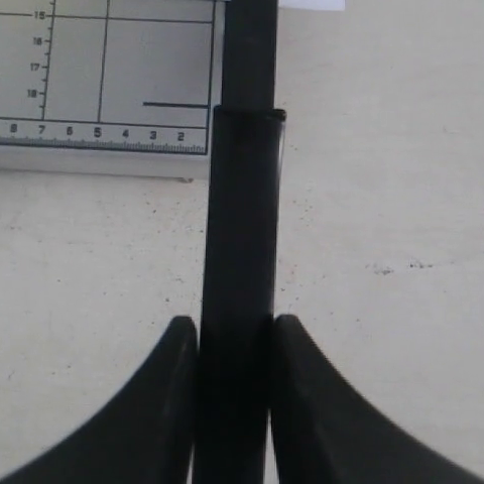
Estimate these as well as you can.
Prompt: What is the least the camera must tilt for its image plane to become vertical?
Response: 85 deg

